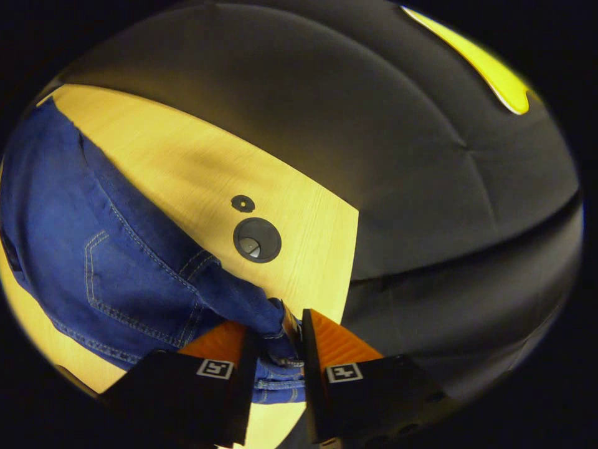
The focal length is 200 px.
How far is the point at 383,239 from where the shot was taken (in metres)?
0.437

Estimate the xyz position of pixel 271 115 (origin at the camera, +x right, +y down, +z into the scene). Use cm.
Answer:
(-3.0, -15.2, 20.9)

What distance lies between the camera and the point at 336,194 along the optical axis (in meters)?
0.337

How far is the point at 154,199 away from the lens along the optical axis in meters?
0.162

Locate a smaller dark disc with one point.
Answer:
[243, 203]

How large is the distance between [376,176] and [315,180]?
0.323 ft

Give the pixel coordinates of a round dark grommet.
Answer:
(257, 240)

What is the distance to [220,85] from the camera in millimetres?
173

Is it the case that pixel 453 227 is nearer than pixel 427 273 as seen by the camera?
Yes

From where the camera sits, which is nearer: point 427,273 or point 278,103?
point 278,103

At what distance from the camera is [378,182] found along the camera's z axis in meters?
0.279

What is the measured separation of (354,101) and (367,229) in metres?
0.309

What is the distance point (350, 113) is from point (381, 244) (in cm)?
36.5

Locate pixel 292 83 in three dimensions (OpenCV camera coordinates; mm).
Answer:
(-3, -167, 159)

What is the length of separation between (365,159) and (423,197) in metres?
0.128

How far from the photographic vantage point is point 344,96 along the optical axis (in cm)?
16.3

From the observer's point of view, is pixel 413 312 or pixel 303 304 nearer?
pixel 303 304

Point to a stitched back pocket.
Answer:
(121, 274)

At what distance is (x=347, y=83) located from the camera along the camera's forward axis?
0.479 ft

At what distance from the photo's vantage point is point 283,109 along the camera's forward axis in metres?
0.197
